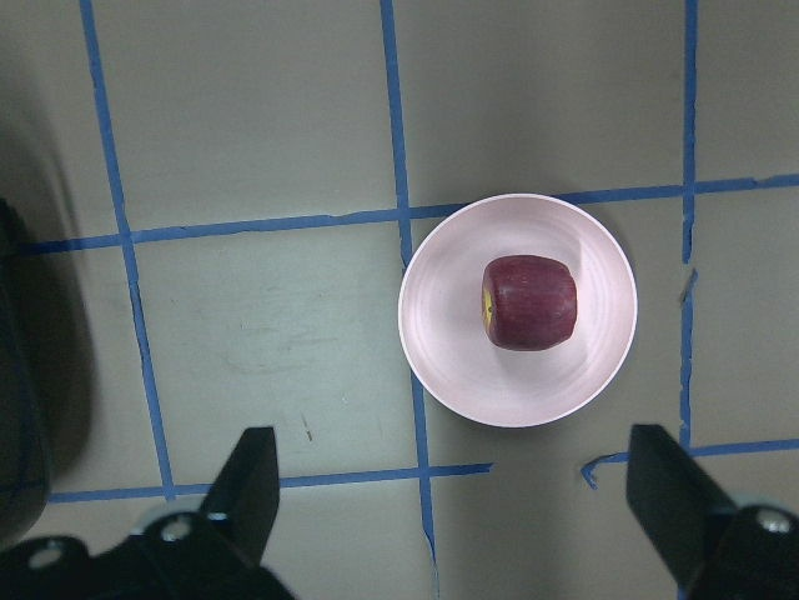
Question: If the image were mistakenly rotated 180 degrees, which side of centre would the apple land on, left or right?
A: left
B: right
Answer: A

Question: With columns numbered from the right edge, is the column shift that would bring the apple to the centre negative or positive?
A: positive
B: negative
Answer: A

